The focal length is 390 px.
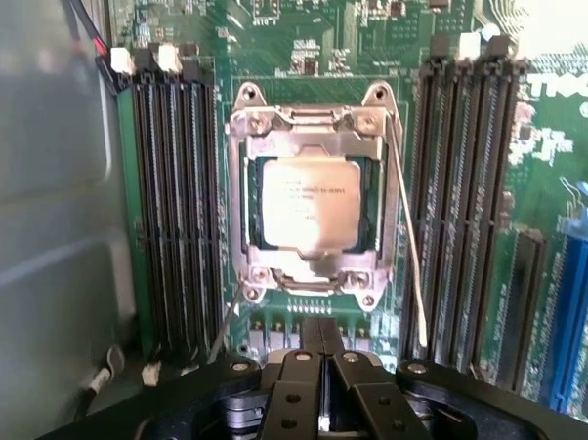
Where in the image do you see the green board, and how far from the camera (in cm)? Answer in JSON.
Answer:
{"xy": [300, 43], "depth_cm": 16.2}

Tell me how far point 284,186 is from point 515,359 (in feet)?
0.442

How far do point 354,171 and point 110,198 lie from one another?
0.373ft

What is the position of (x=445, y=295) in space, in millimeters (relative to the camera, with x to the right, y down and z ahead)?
(70, 35, 177)

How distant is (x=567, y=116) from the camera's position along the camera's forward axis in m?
0.157

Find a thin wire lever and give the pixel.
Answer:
(412, 247)

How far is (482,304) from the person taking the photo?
177 millimetres

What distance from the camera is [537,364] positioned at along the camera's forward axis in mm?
183

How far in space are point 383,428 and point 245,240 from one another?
119 millimetres

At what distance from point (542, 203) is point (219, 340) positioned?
0.163 m

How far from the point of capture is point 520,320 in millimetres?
174

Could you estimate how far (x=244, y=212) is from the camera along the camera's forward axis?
17.9 cm

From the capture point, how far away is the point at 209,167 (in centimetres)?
17.6

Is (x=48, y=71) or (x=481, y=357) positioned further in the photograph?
(x=481, y=357)

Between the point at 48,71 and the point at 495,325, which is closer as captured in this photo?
the point at 48,71

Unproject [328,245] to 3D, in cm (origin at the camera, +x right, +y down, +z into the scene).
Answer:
(1.6, 1.1, 17.4)

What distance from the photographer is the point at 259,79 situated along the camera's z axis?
16.8 centimetres

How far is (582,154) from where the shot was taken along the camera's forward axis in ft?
0.524
